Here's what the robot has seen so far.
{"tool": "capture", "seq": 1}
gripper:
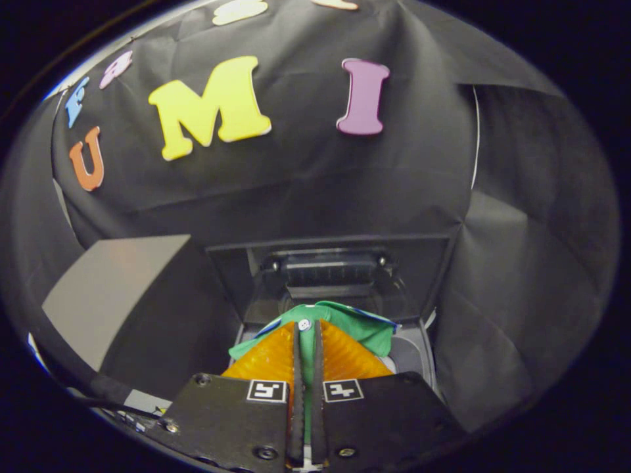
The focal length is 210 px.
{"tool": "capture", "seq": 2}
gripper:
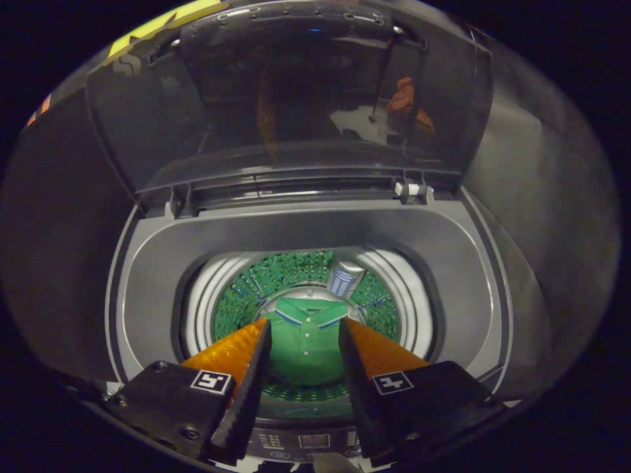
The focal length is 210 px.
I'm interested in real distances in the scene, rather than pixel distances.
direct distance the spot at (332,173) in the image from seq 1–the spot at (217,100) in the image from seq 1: 44 cm
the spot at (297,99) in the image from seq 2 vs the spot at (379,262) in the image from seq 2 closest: the spot at (297,99) in the image from seq 2
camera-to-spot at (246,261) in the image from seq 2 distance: 20 cm
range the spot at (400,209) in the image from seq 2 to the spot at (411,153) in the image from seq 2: 6 cm
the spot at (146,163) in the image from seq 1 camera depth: 52 cm
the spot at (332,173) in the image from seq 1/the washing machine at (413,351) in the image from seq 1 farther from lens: the spot at (332,173) in the image from seq 1
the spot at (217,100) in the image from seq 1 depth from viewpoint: 42 cm
